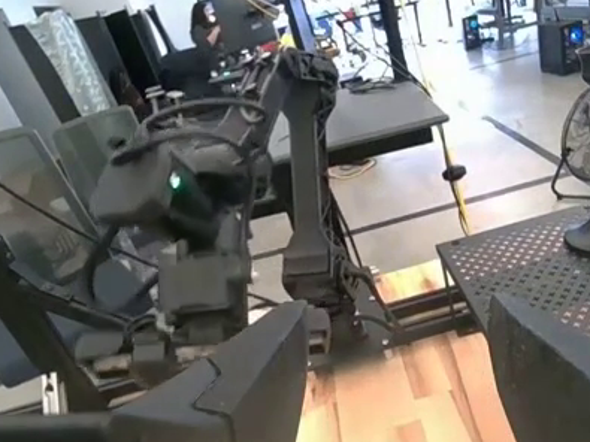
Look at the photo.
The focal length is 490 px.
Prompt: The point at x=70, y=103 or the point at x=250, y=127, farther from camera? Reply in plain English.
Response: The point at x=70, y=103 lies farther out.

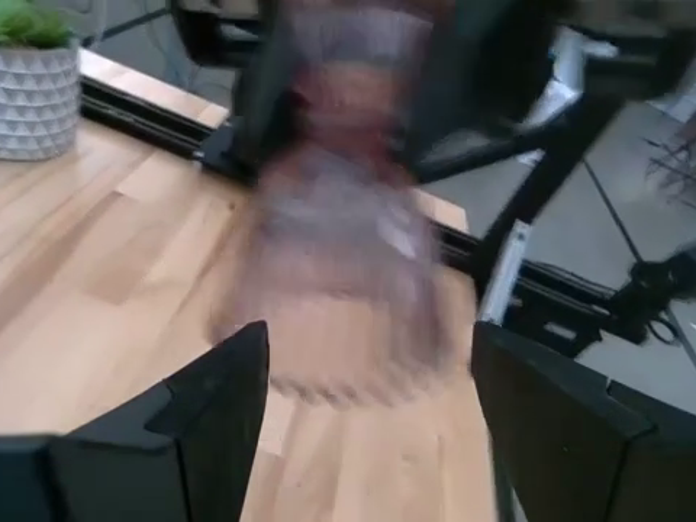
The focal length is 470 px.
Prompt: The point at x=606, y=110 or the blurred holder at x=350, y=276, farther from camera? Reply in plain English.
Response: The point at x=606, y=110 lies farther out.

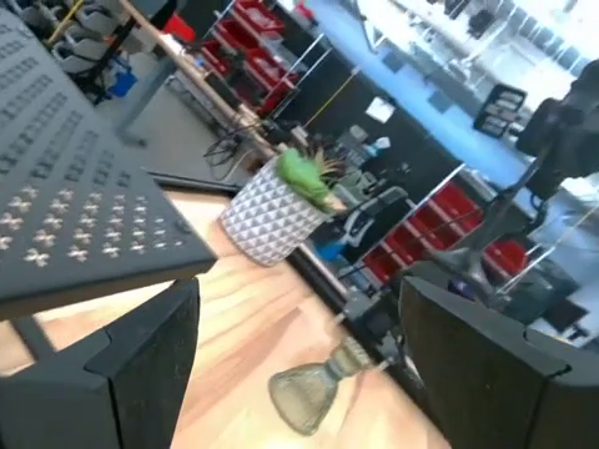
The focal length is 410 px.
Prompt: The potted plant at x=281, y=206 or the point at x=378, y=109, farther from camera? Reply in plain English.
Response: The point at x=378, y=109 lies farther out.

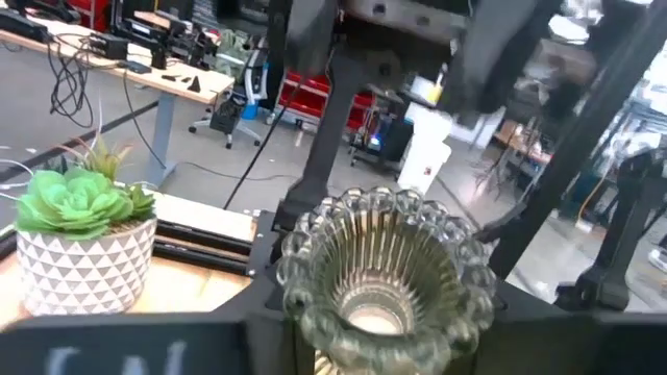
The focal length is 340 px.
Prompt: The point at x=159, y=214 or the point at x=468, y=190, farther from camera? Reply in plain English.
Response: The point at x=468, y=190 lies farther out.

